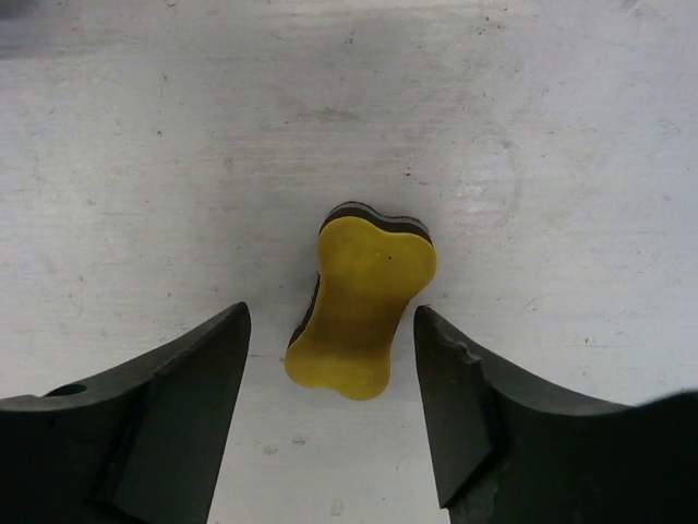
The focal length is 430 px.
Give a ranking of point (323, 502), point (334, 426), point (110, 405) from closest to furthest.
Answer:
point (110, 405), point (334, 426), point (323, 502)

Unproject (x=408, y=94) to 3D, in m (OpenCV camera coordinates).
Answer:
(0.019, -0.055, 0.135)

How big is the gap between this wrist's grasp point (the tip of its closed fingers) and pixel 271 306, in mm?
33

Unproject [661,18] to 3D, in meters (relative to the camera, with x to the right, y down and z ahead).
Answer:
(0.091, -0.073, 0.124)

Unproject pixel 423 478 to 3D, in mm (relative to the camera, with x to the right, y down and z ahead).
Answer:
(37, 105, 213)

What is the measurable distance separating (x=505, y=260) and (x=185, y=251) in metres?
0.120

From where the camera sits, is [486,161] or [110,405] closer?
[110,405]

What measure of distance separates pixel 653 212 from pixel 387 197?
0.094 meters

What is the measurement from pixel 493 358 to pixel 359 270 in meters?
0.056

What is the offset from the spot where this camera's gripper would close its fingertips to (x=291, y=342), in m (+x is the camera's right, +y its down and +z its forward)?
(-0.016, 0.011, 0.013)

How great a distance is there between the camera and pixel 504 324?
0.562 feet

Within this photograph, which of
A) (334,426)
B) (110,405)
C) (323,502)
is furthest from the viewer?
(323,502)

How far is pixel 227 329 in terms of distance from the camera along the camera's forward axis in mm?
129

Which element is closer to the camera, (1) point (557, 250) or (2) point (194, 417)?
(2) point (194, 417)

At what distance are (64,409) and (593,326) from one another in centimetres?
17.7

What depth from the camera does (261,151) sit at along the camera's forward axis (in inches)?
5.66

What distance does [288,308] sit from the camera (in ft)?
0.561

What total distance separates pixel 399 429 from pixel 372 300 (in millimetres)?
84

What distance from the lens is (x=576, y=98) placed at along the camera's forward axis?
134mm

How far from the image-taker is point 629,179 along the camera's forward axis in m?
0.144

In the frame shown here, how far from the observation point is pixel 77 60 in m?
0.133

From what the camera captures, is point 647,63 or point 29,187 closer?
point 647,63

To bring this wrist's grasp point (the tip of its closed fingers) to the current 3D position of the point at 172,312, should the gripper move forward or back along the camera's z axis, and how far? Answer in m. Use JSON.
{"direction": "forward", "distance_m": 0.024}

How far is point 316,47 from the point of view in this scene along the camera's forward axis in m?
0.130

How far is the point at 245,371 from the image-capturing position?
0.610 ft

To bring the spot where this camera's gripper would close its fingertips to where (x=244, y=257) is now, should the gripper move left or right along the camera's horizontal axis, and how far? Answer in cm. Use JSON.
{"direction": "left", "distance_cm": 3.3}

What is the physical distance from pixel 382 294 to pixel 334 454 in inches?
4.13
